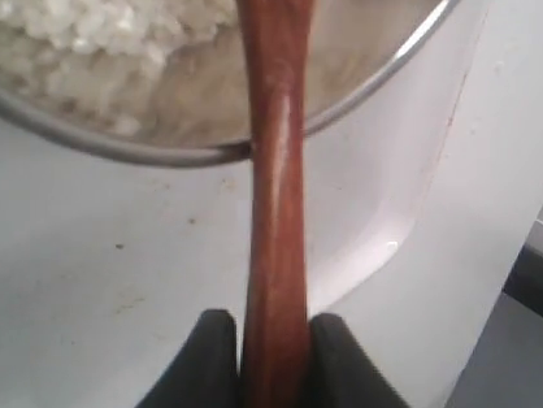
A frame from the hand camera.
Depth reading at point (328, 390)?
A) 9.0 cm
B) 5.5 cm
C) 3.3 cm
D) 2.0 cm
A
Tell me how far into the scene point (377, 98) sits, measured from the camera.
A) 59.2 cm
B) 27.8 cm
B
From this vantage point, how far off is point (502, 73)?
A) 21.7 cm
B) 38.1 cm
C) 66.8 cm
B
